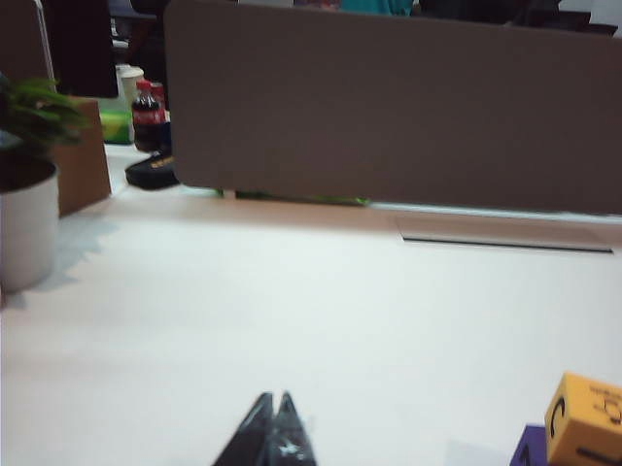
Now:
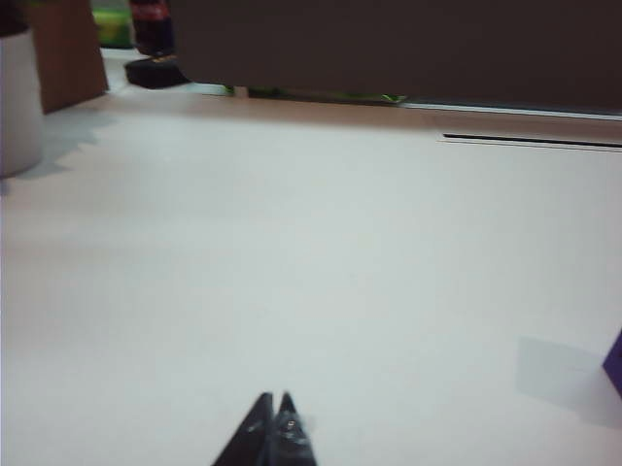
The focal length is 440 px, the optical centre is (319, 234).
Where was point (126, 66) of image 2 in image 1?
[127, 170]
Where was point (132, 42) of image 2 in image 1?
[131, 139]
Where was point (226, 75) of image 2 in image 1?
[218, 182]
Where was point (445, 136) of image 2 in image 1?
[404, 239]
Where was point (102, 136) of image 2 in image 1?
[106, 244]
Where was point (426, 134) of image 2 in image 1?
[388, 236]
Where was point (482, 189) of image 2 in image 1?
[430, 295]
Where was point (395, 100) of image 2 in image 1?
[363, 202]
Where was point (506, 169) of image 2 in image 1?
[452, 274]
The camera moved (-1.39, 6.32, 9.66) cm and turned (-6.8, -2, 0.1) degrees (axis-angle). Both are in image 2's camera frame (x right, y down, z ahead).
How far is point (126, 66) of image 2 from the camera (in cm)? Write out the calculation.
Match in image 1: (127, 170)
Lens distortion: small
Corrected for the turn = (127, 170) rotated by (6.8, 2, -0.1) degrees = (140, 117)
Disparity in y = 117 - 66 = 51 px
Pixels from centre = 117 - 234 = -117 px
Depth = (focal length · move down - pixels from centre · move ahead) / disparity = (440 · 6.32 - (-117) · 9.66) / 51 = (2780.8 - (-1130.22)) / 51 = 3911.02 / 51 = 76.7 cm
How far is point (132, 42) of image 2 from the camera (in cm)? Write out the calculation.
Match in image 1: (131, 139)
Lens distortion: small
Corrected for the turn = (131, 139) rotated by (6.8, 2, -0.1) degrees = (143, 85)
Disparity in y = 85 - 42 = 43 px
Pixels from centre = 85 - 234 = -149 px
Depth = (focal length · move down - pixels from centre · move ahead) / disparity = (440 · 6.32 - (-149) · 9.66) / 43 = (2780.8 - (-1439.34)) / 43 = 4220.14 / 43 = 98.1 cm
